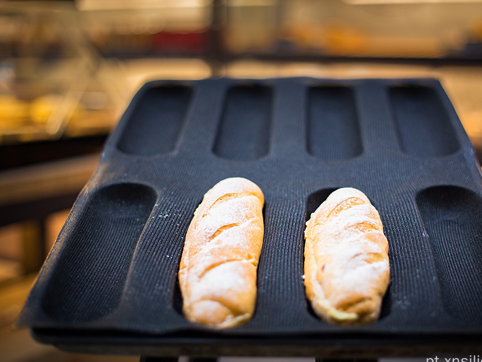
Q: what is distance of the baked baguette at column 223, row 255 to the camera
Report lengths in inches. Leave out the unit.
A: 15.3
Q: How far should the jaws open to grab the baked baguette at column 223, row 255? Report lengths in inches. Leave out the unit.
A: 2.0
